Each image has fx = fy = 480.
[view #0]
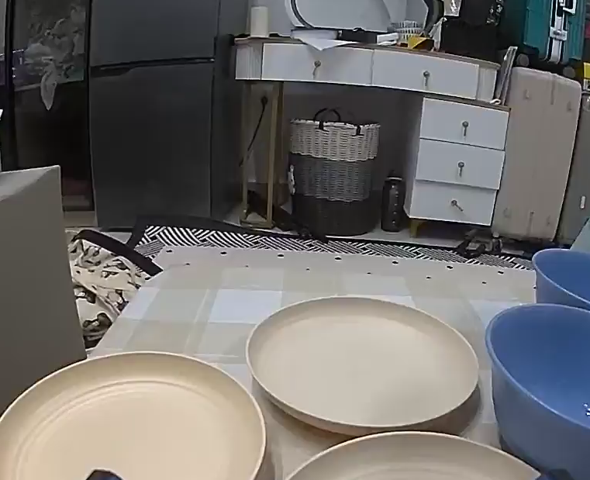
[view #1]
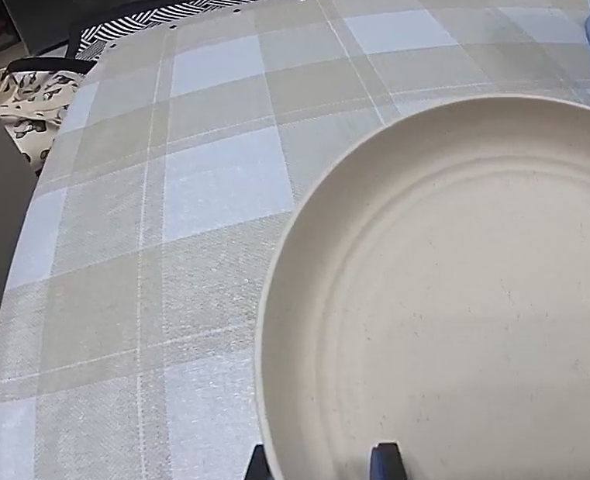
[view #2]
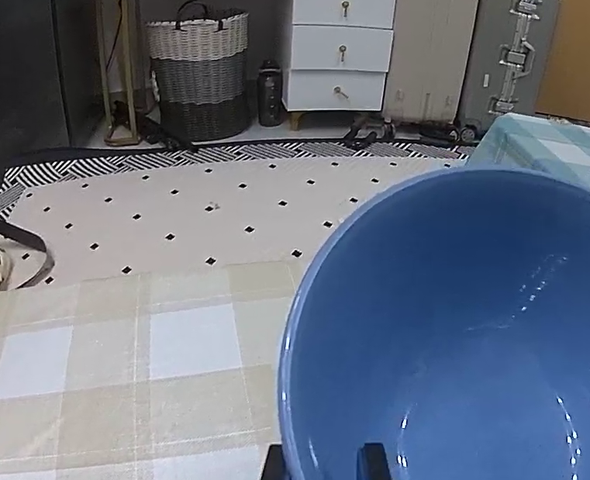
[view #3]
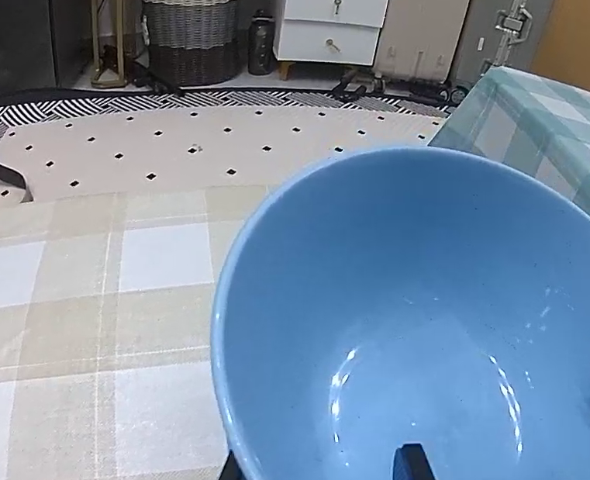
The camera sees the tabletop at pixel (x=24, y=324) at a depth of 0.313 m.
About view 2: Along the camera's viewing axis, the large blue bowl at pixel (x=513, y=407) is 0.166 m out.
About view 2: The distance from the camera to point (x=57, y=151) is 1.458 m.
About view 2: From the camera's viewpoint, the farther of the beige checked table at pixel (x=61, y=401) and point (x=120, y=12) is point (x=120, y=12).
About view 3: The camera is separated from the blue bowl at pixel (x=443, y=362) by 0.185 m.
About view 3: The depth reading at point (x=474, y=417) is 0.172 m.
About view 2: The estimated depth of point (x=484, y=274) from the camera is 0.173 m.
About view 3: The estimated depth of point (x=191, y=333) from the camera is 0.322 m.
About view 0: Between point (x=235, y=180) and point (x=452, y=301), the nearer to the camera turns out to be point (x=452, y=301).
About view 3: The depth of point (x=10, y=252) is 0.370 m.
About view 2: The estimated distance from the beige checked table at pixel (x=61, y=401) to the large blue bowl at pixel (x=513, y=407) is 0.323 m.
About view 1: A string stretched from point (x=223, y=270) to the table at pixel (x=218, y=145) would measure 0.097 m.
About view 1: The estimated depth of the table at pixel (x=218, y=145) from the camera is 0.289 m.
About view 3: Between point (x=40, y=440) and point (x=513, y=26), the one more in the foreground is point (x=40, y=440).
